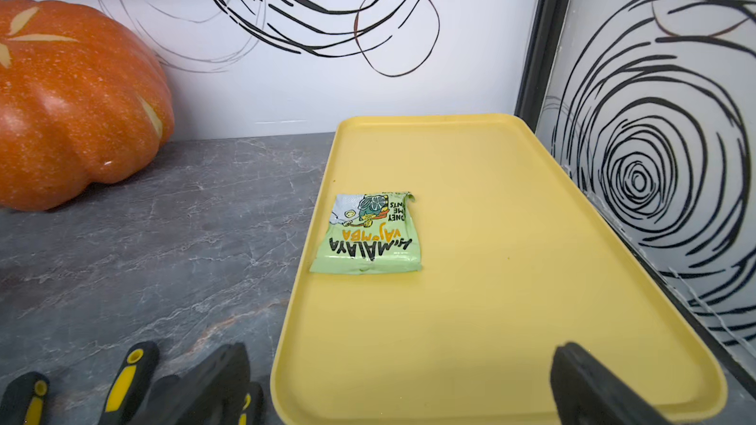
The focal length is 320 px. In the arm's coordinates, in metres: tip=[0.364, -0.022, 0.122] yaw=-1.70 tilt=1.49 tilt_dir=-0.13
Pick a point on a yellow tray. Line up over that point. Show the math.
Yellow tray: at (446, 417)
Spot straight below the gripper: below the picture
Gap right in the picture: about 0.022 m
Gap up in the picture: about 0.034 m
Picture right, in the arm's axes = (cos(yaw), sin(yaw)) = (cos(-1.70), sin(-1.70)) = (-0.129, -0.992)
Picture up, in the arm's axes = (-sin(yaw), cos(yaw)) = (0.992, -0.129)
Move = gap right * picture right + gap up * picture up = 0.022 * (-0.129, -0.992) + 0.034 * (0.992, -0.129) = (0.031, -0.026) m
New position = tip + move = (0.364, -0.022) + (0.031, -0.026) = (0.395, -0.048) m
Distance to move = sqrt(0.031^2 + (-0.026)^2) = 0.040 m
Lined up before moving (within 0.02 m)? 0.040 >= 0.02, so no
